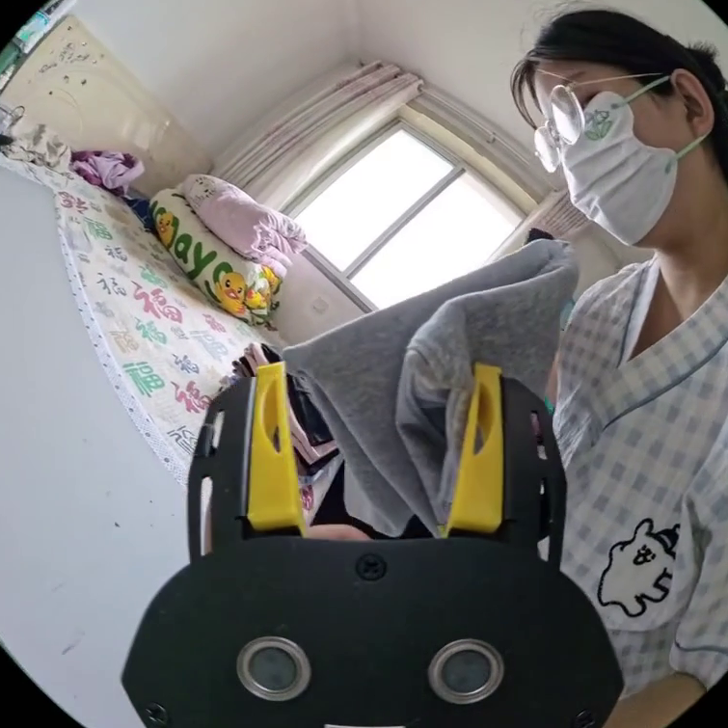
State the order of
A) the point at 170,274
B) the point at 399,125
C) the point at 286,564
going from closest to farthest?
the point at 286,564, the point at 170,274, the point at 399,125

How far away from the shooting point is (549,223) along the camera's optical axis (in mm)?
1585

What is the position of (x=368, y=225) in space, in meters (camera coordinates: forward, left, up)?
(2.011, -0.030, 1.117)

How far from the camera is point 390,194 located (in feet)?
6.537

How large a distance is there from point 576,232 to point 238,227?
7.822 ft

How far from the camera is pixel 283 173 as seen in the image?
1.680 m

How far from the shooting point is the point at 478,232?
1936 millimetres

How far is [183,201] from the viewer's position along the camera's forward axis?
1226mm

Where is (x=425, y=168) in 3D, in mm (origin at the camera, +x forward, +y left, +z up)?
(1965, -524, 1720)

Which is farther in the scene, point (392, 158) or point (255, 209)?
point (392, 158)

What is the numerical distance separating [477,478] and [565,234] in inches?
93.65

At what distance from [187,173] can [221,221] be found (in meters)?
1.247

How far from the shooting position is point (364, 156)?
1991 millimetres

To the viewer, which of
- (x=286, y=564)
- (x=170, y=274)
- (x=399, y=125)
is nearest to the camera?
(x=286, y=564)

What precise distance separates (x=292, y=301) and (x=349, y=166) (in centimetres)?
134.4

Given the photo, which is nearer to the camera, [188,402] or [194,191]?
[188,402]

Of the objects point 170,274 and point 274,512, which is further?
point 170,274

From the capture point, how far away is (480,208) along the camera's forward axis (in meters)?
1.938

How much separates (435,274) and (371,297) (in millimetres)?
525

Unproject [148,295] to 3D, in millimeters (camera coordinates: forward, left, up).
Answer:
(764, 764, 232)

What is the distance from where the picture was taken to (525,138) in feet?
5.024

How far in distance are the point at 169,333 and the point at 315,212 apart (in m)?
1.770

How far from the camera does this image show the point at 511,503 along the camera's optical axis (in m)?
0.061
